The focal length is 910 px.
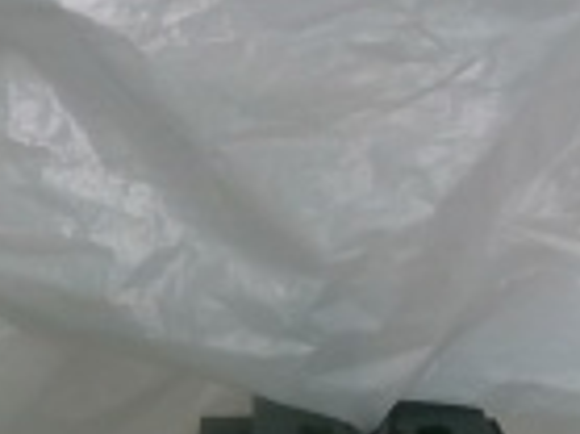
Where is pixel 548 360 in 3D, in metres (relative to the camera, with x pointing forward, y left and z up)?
(0.097, -0.028, -0.016)

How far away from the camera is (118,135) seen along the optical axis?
103 mm

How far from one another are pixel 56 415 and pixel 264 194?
0.151 ft

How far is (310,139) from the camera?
3.90 inches

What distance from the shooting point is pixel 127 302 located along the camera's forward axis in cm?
9.7

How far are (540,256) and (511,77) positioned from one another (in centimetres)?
2.0

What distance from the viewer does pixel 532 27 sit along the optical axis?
10.4 cm

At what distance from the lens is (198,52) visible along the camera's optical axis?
98mm

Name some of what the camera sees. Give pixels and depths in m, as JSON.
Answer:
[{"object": "plastic bag", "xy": [452, 143], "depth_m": 0.099}]

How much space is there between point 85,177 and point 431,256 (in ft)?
0.131

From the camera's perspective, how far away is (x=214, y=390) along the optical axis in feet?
0.383

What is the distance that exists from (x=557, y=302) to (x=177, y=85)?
0.047 metres

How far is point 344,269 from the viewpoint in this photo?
96mm

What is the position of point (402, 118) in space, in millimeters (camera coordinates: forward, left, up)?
(101, -12, 10)

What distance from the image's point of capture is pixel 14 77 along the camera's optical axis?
0.354 ft
